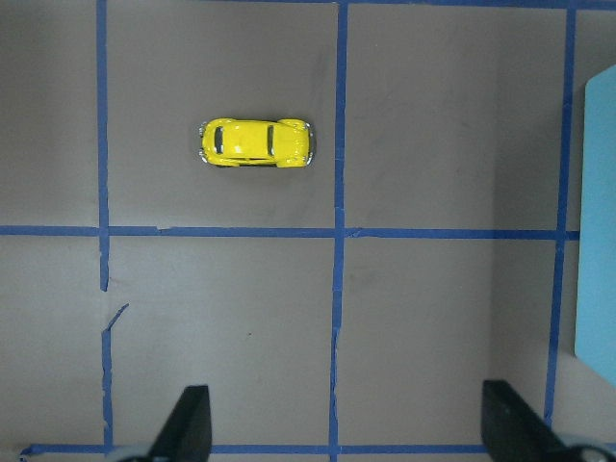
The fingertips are 31.6 centimeters off the table.
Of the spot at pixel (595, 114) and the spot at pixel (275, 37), the spot at pixel (595, 114) is higher.
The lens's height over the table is 47.0 centimeters.
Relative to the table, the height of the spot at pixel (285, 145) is 3.3 centimeters.
